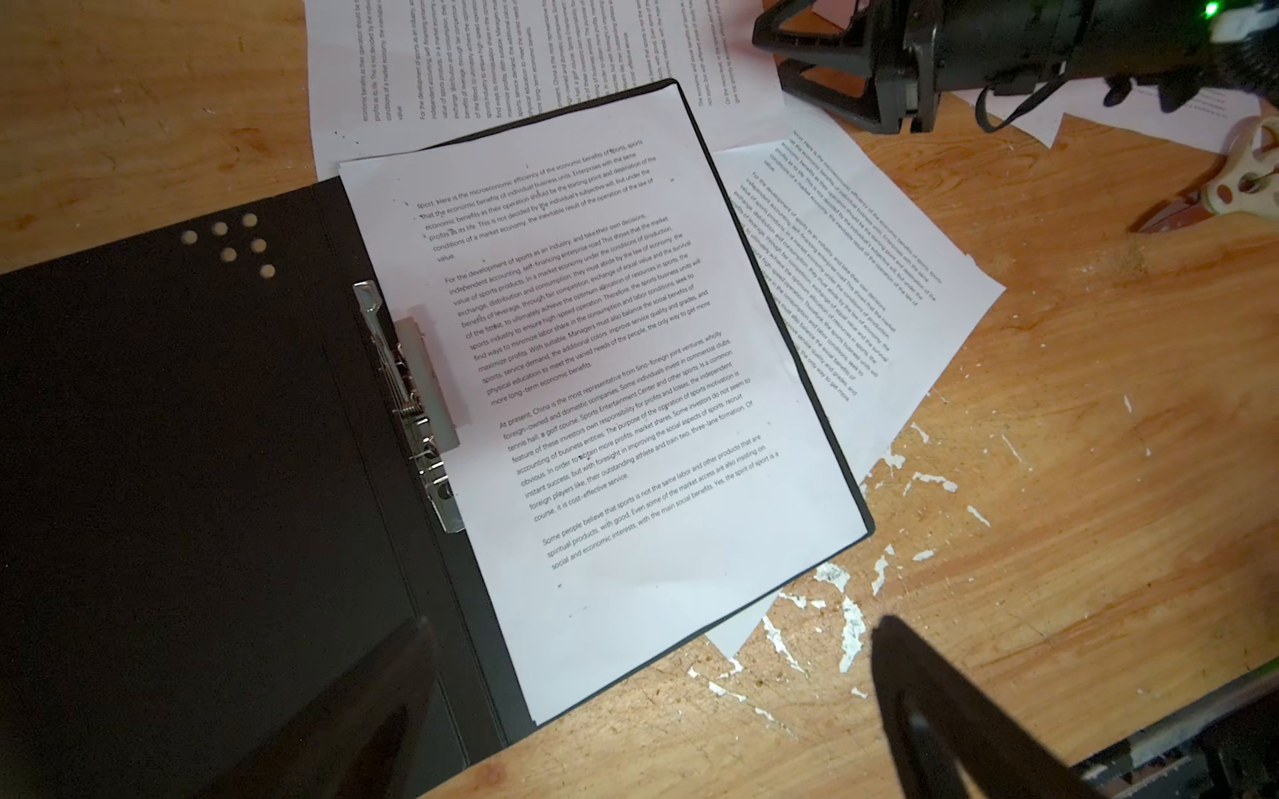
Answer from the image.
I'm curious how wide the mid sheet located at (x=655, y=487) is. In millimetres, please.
About 201 mm across.
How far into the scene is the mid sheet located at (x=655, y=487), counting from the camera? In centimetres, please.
Around 26.0 cm.
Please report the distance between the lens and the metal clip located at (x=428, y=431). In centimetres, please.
Roughly 24.6 cm from the viewpoint.
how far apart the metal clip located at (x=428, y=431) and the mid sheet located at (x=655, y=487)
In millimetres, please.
Best guess: 130 mm.
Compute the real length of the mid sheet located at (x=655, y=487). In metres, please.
I'd guess 0.302 m.
